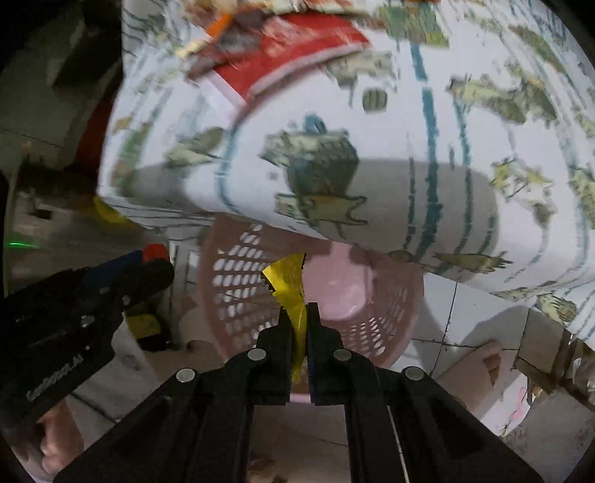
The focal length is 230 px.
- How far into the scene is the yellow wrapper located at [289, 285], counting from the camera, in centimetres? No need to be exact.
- 10 centimetres.
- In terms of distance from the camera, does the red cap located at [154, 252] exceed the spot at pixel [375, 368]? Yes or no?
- Yes.
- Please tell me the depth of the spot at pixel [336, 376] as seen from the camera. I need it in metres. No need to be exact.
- 0.07 metres.
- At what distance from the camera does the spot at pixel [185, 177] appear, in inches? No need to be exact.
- 5 inches.
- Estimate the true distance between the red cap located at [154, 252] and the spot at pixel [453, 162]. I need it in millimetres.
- 175 millimetres.
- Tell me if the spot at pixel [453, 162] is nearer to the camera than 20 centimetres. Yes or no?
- Yes.
